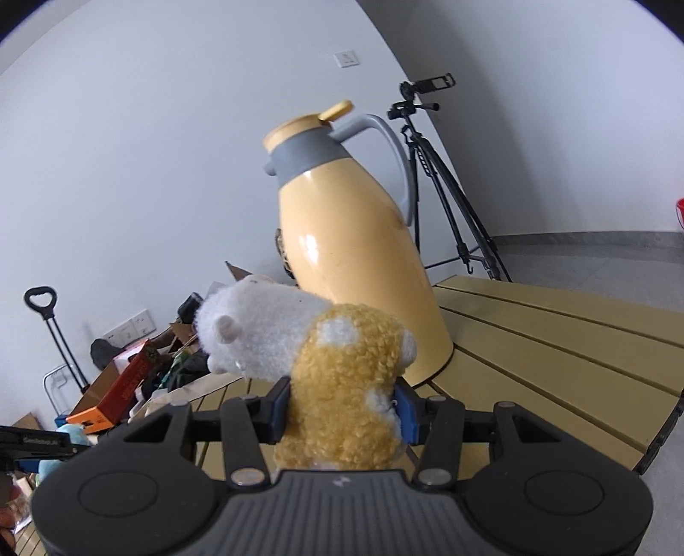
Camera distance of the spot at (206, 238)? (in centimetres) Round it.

~110 cm.

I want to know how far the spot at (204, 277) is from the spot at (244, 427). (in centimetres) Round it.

~116 cm.

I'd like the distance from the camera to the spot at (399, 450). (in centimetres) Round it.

~11 cm.

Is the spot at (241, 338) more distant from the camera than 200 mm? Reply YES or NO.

NO.

